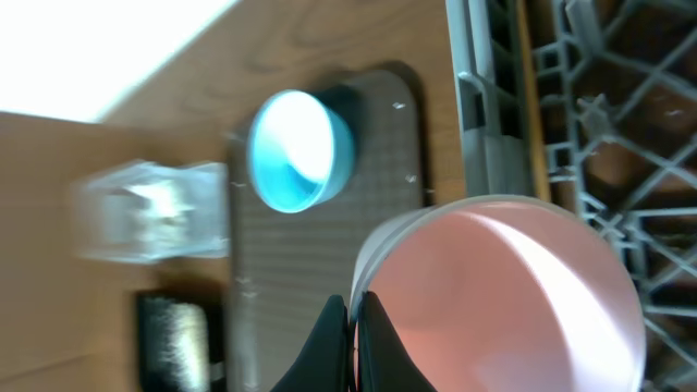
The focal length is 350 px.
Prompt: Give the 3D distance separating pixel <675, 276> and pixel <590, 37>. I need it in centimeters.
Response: roughly 14.5 cm

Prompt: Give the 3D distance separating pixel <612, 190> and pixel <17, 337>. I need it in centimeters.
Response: roughly 112.6 cm

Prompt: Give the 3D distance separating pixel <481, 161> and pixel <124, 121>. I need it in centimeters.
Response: roughly 82.8 cm

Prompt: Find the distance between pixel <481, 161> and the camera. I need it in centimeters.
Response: About 18.8 cm from the camera.

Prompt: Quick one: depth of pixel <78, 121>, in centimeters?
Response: The depth is 92.3 cm.

